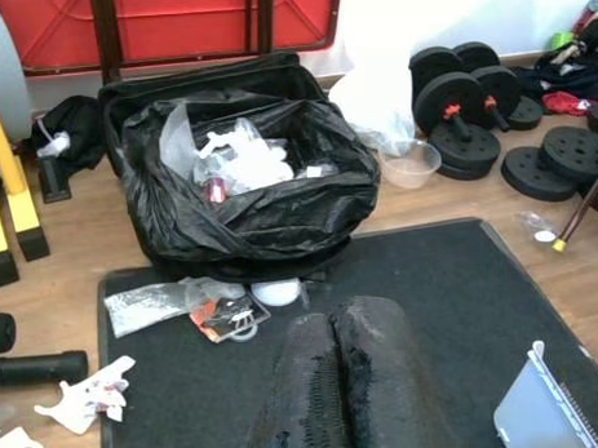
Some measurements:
If I'm looking through this camera, how far away is the black rubbish bag seen at (277, 231), in inches? Answer in JSON. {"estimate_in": 37.1}
To pick up the black rubbish bag seen at (277, 231), how wide is it across, in inches? Answer in JSON. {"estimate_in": 18.0}
